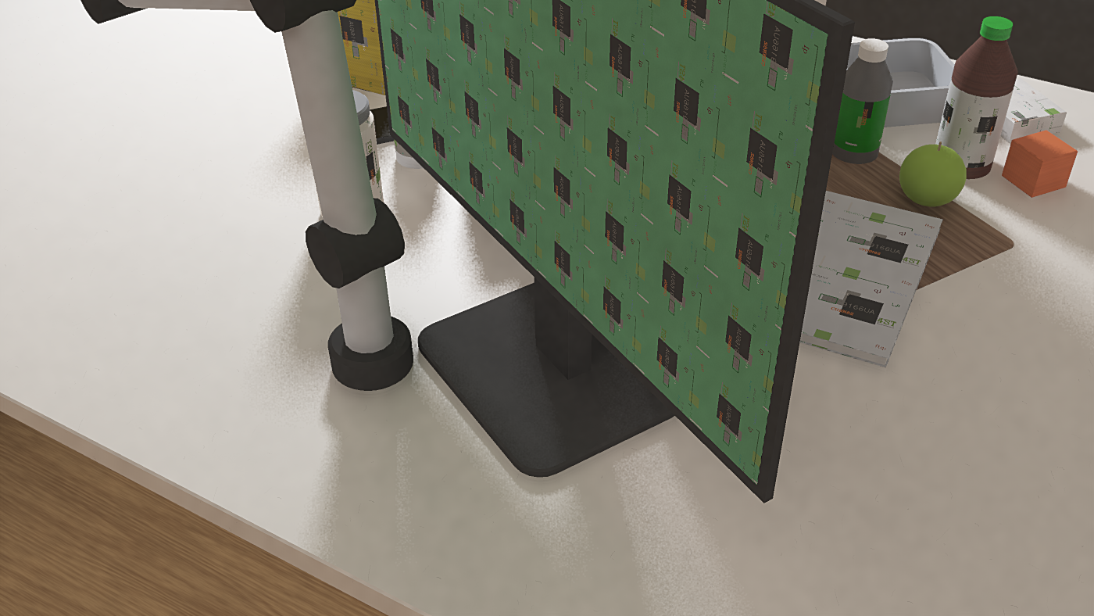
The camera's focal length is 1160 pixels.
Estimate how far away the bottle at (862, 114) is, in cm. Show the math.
Physical size ≈ 14.2 cm
Endpoints: (854, 163), (876, 39)
Size in pixels = √((876 − 854)² + (163 − 39)²) = 126 px
Distance = focal length × physical size / size in pixels = 1160 × 14.2 / 126 = 130.7 cm
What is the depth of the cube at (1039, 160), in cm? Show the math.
Physical size ≈ 7.4 cm
Endpoints: (1028, 195), (1049, 132)
Size in pixels = √((1049 − 1028)² + (195 − 132)²) = 66 px
Distance = focal length × physical size / size in pixels = 1160 × 7.4 / 66 = 130.1 cm
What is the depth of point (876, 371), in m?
1.055
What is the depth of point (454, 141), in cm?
104.0
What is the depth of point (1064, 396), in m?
1.028
